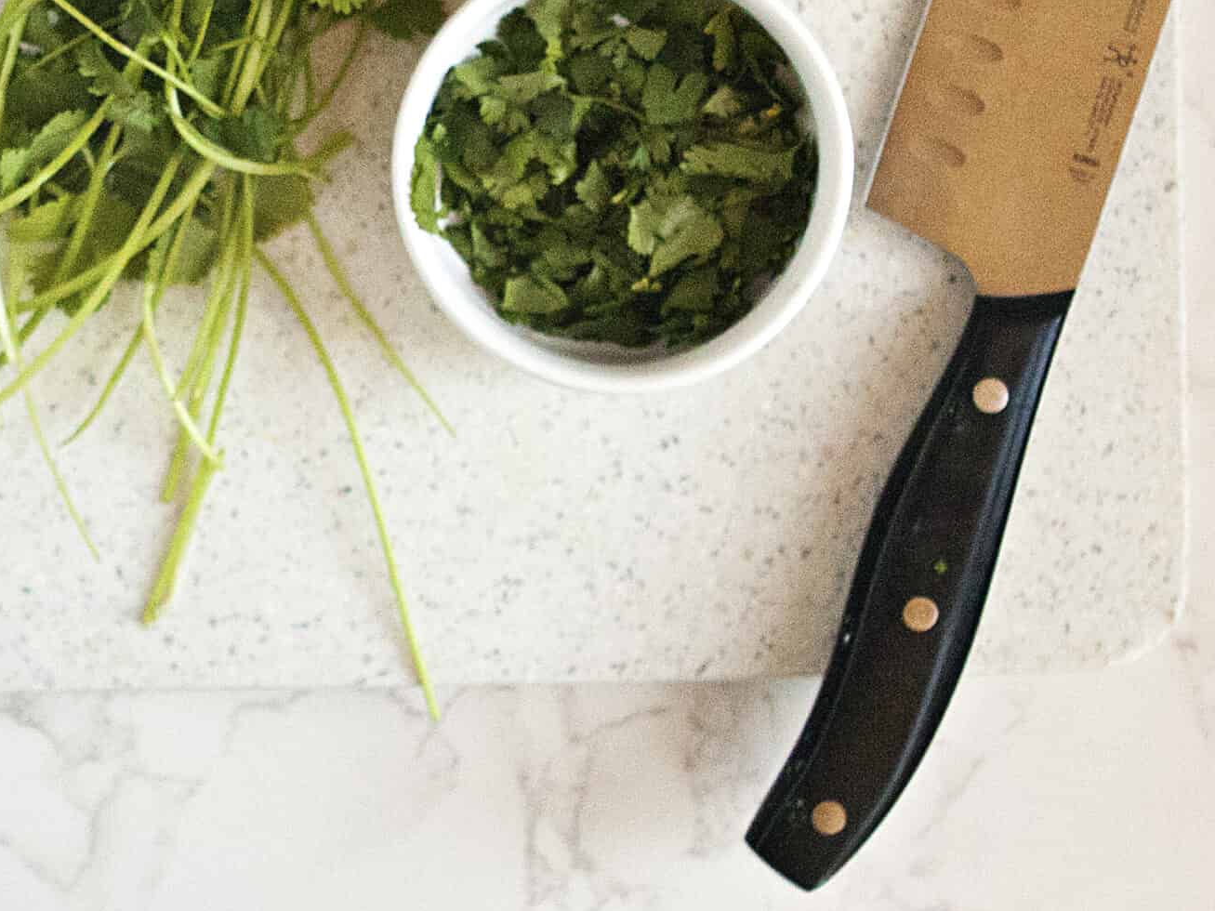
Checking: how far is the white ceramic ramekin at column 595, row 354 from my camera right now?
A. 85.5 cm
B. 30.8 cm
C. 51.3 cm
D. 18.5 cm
C. 51.3 cm
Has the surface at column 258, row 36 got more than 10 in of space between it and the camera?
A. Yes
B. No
A. Yes
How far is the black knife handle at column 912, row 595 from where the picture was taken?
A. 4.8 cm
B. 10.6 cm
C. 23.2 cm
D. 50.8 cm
D. 50.8 cm
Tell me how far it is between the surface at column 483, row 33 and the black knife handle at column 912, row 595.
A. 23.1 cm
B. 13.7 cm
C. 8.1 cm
B. 13.7 cm
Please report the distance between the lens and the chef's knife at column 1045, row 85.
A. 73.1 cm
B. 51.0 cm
B. 51.0 cm
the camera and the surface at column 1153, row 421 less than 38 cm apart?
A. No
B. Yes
A. No
